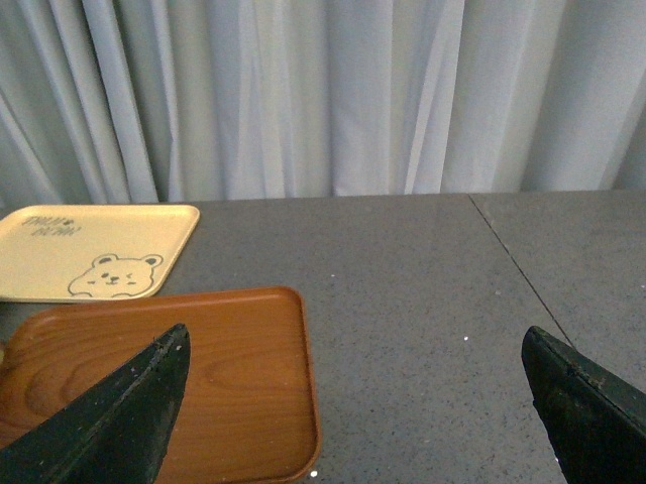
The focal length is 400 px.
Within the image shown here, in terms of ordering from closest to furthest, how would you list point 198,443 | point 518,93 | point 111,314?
point 198,443 → point 111,314 → point 518,93

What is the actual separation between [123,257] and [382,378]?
0.389m

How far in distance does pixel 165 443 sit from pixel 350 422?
28.2 centimetres

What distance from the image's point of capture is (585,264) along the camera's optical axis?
1.740 ft

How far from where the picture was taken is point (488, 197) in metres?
0.694

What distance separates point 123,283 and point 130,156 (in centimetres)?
24.2

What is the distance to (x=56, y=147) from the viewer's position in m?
0.646

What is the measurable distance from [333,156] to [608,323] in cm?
44.0

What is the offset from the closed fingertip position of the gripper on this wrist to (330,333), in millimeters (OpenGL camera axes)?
(0, -70, -328)

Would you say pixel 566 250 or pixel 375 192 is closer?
pixel 566 250

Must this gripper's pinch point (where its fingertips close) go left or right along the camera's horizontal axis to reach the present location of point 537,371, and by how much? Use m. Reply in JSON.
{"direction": "right", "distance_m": 0.042}

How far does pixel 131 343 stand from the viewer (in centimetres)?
42.0

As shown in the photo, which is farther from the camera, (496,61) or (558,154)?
(558,154)

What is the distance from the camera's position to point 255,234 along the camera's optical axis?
1.965 ft

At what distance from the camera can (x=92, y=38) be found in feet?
1.800

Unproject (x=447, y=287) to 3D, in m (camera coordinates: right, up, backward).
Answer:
(0.152, -0.050, -0.491)

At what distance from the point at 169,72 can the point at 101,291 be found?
0.320 metres

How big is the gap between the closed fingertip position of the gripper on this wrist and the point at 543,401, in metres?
0.045

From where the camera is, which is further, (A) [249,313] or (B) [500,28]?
(B) [500,28]

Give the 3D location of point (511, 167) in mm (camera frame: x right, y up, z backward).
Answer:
(328, 138, -699)

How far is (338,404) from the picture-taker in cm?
35.7

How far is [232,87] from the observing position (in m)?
0.578

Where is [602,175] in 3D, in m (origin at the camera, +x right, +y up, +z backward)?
(0.486, 0.124, -0.694)

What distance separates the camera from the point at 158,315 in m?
0.455

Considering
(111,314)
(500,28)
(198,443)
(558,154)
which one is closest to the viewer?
(198,443)

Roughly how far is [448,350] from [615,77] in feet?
1.633

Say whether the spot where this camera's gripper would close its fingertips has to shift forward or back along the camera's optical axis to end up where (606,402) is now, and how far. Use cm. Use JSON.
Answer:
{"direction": "back", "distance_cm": 2.8}
